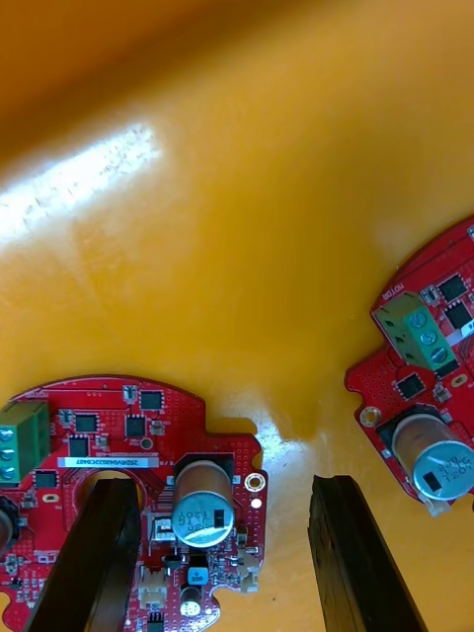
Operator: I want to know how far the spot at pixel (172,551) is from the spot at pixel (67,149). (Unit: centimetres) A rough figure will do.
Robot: About 11 centimetres.
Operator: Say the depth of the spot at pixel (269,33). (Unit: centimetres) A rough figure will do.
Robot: About 8 centimetres.
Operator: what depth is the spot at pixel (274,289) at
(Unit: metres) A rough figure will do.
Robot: About 0.10 metres.
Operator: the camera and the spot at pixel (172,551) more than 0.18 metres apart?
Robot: No.
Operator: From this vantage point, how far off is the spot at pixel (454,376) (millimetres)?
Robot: About 105 millimetres.
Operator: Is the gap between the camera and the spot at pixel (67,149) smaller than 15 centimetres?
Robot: Yes.
